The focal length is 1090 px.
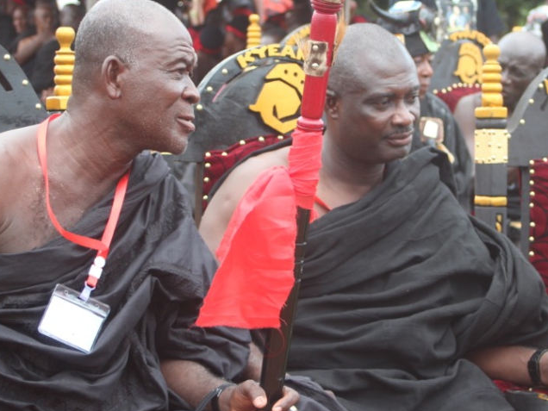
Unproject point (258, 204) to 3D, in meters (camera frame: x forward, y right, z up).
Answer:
(2.02, -0.03, 0.00)

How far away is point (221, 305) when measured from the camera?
2.02m

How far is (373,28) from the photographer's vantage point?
10.5ft

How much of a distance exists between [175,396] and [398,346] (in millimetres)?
741

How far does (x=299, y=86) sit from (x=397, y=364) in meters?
1.04

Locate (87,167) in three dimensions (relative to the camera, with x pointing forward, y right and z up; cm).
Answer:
(236, -40, 8)

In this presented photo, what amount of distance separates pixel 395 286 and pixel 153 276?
0.89 m

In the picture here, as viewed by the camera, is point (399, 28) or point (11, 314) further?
point (399, 28)

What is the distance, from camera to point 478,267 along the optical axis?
306cm

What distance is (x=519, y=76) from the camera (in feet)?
17.4

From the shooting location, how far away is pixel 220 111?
346 cm

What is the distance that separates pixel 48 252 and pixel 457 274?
4.17ft

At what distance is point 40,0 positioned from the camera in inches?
337

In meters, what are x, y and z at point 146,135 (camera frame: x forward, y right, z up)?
(2.34, -0.27, 0.15)

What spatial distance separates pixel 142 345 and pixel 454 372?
3.36 ft

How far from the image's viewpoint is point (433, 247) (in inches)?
121

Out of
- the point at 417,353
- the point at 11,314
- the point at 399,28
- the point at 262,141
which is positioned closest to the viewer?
the point at 11,314

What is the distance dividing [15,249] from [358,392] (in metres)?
1.09

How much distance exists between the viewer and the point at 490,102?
3.60 m

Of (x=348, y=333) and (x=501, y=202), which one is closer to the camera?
(x=348, y=333)

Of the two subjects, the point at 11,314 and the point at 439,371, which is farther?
the point at 439,371

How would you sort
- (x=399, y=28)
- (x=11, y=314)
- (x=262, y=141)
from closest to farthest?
(x=11, y=314)
(x=262, y=141)
(x=399, y=28)

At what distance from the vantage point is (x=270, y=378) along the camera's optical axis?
2102 millimetres
